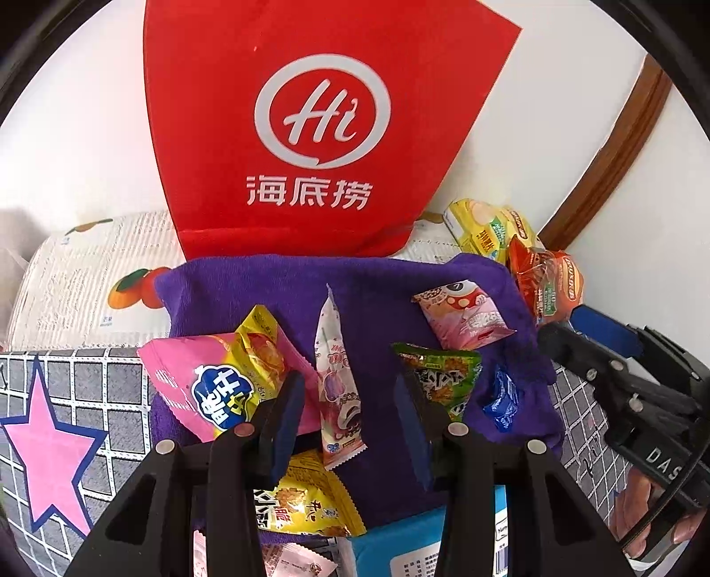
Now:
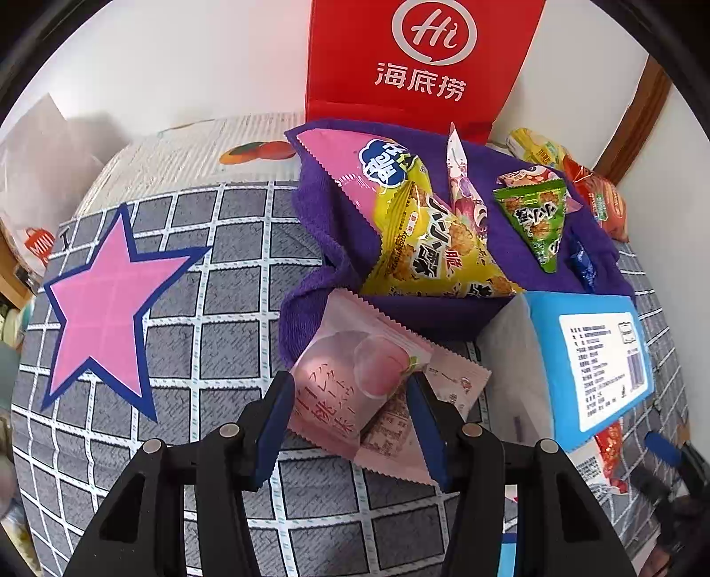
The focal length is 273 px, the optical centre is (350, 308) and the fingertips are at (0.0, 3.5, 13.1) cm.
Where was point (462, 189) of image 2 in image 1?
[326, 390]
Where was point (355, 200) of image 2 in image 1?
[197, 435]
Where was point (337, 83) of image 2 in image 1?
[202, 210]
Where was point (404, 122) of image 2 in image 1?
[291, 248]
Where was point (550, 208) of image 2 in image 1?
[457, 376]
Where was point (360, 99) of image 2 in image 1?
[234, 222]
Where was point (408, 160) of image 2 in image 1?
[241, 400]
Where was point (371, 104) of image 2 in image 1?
[248, 226]
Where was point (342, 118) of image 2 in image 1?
[215, 255]
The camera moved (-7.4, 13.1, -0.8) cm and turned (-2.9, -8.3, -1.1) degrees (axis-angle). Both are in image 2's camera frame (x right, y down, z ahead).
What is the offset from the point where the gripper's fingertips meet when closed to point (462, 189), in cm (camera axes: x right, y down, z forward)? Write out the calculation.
Match in image 1: (326, 390)
Lens distortion: too large to triangulate
Estimated depth ≈ 17.8 cm
Right of the camera ≈ 8.4 cm
Down from the camera ≈ -8.9 cm
From the fingertips = (right, down, depth) − fingertips = (8.4, -8.9, 17.8) − (0.0, 3.5, 13.1) = (8.4, -12.4, 4.7) cm
Between the fingers? no
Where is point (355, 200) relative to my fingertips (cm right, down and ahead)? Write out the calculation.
Match in image 1: (197, 435)
Lens distortion: too large to triangulate
Estimated depth ≈ 15.3 cm
Right of the camera ≈ 0.3 cm
Down from the camera ≈ -6.4 cm
From the fingertips = (right, down, depth) − fingertips = (0.3, -6.4, 15.3) − (0.0, 3.5, 13.1) = (0.3, -9.9, 2.2) cm
Between the fingers? no
